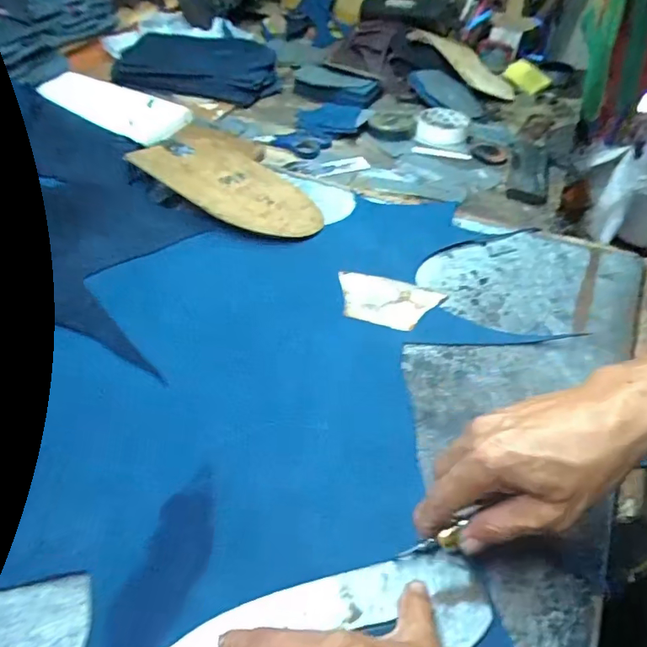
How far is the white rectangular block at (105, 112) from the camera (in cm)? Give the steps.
Endpoints: (43, 83), (180, 130)
Physical span ≈ 23.2 cm
Span in pixels = √((180 − 43)² + (130 − 83)²) = 145 px
Focal length ≈ 480 px
Distance = focal length × physical span ÷ span in pixels = 480 × 23.2 ÷ 145 = 76.8 cm
